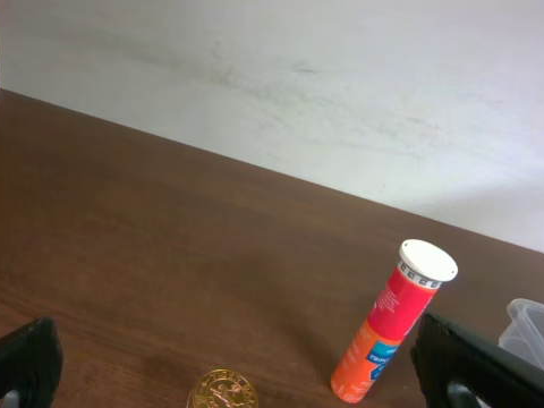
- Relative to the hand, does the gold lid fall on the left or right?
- Left.
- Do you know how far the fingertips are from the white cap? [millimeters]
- 161 millimetres.
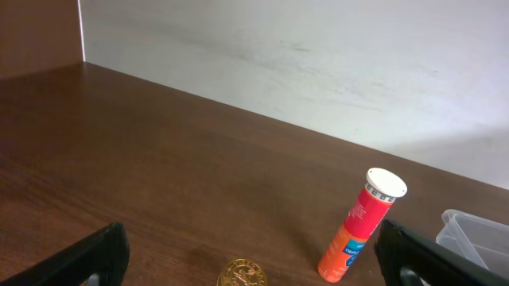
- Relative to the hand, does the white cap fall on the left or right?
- Right.
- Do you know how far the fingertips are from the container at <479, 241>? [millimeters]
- 314 millimetres.
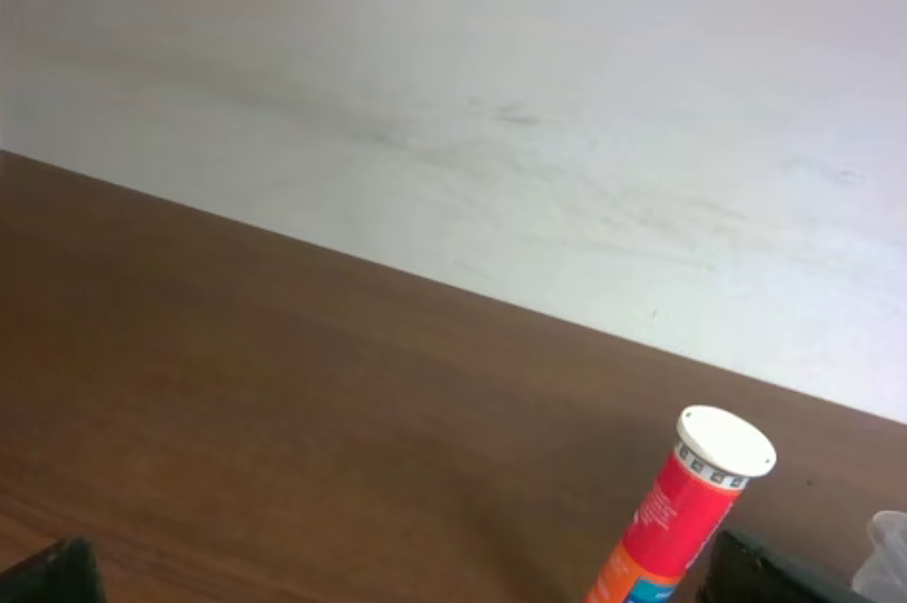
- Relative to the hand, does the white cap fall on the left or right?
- Right.
